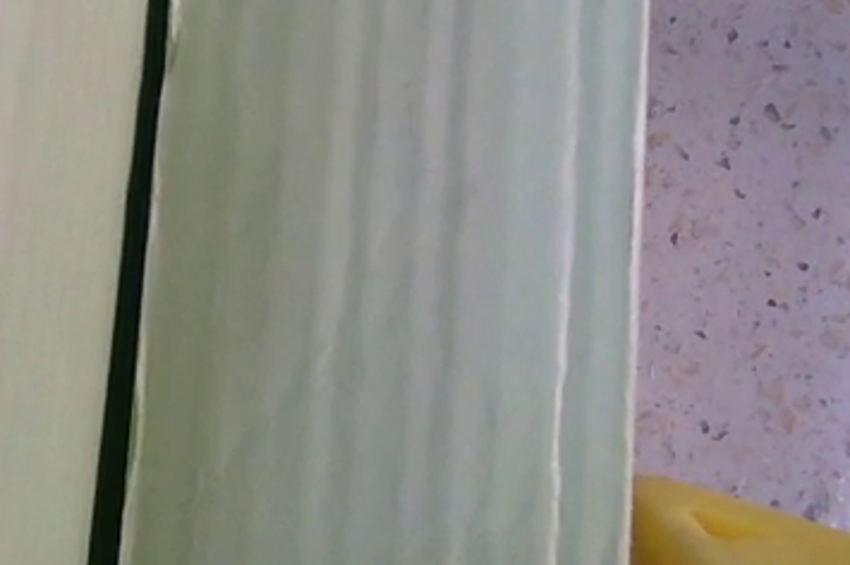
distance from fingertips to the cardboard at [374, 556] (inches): 1
